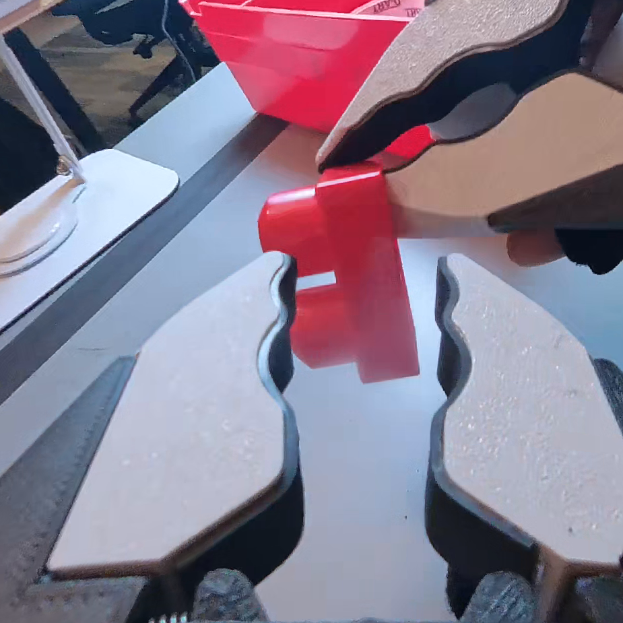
Query: The point at (356, 19) is how far from the camera?
Result: 28.1 cm.
Query: distance camera the red bin at (316, 29)
Result: 31.7 cm.
Query: Find which of the point at (454, 103) and the point at (165, 281) lies farther from the camera.
Result: The point at (165, 281).
